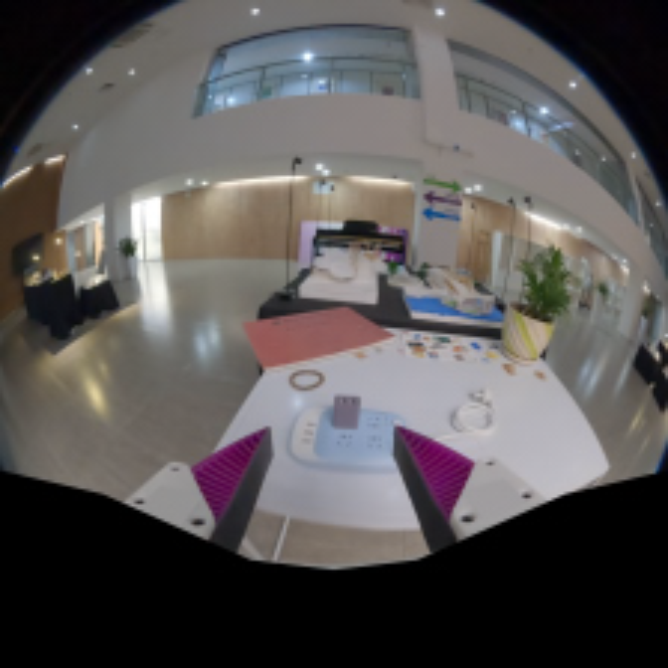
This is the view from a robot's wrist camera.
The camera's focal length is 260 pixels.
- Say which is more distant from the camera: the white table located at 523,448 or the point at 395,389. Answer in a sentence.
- The point at 395,389 is further.
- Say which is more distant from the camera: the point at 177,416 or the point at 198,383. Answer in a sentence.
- The point at 198,383 is further.
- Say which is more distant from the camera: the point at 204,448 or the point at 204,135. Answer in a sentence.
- The point at 204,135 is further.
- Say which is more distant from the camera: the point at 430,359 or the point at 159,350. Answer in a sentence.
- The point at 159,350 is further.
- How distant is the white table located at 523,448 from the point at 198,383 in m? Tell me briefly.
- Around 1.91m, point to point.
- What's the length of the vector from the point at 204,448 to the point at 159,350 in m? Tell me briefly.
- Around 1.36m.
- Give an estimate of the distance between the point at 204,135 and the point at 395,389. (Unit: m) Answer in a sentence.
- It's about 4.69m.
